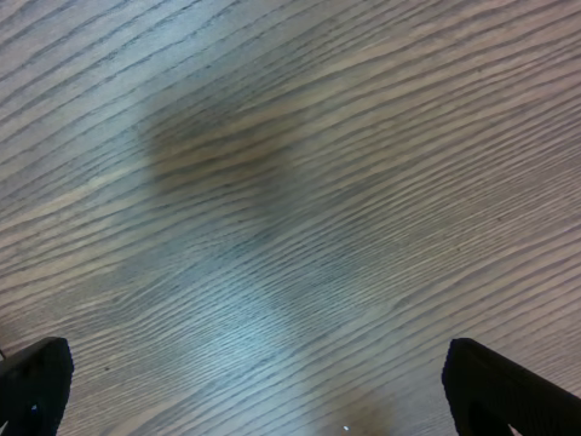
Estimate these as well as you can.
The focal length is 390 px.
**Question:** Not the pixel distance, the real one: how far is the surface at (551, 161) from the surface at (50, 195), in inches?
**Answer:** 12.4

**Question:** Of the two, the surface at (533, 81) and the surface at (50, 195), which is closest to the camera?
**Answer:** surface at (50, 195)

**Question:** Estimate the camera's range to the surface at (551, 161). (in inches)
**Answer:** 10.8

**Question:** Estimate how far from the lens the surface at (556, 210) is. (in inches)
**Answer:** 11.3

